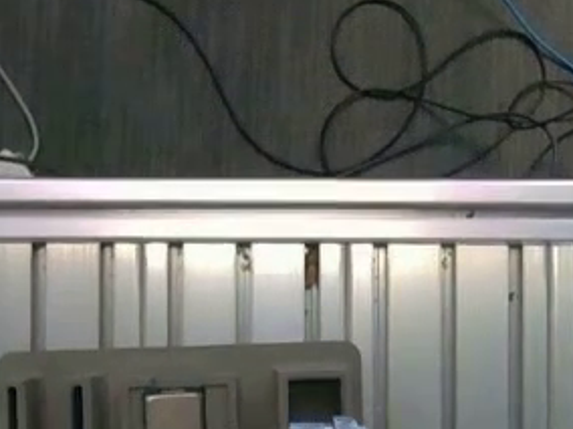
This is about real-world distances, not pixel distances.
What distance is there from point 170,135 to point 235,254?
898 millimetres

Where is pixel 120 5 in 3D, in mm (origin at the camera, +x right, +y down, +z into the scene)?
(-273, -341, 1374)

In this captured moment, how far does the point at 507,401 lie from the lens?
1.507 feet

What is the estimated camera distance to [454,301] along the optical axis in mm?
471

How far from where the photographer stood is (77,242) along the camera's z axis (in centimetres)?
47.3

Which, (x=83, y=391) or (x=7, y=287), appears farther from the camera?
(x=7, y=287)

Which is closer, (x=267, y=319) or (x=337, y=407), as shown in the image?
(x=337, y=407)

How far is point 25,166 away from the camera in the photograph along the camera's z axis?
1.331 meters

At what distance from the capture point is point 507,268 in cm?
47.1

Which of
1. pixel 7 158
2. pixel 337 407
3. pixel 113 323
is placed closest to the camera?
pixel 337 407

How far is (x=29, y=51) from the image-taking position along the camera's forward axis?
4.472 ft

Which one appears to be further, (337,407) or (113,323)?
(113,323)

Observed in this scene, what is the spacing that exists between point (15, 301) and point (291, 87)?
94.0 centimetres

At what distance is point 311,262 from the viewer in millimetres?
474

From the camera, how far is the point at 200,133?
4.408 ft

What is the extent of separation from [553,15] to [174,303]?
3.636ft

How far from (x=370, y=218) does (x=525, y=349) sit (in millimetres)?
120

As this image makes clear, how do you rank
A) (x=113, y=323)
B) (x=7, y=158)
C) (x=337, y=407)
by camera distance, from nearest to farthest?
(x=337, y=407)
(x=113, y=323)
(x=7, y=158)

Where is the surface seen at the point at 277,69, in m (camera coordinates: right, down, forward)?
(-0.014, -0.235, 1.360)

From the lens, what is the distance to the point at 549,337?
0.468 meters

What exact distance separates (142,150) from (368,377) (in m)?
0.945

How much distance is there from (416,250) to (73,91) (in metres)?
1.003

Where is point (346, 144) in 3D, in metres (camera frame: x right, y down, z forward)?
(0.099, -0.113, 1.344)
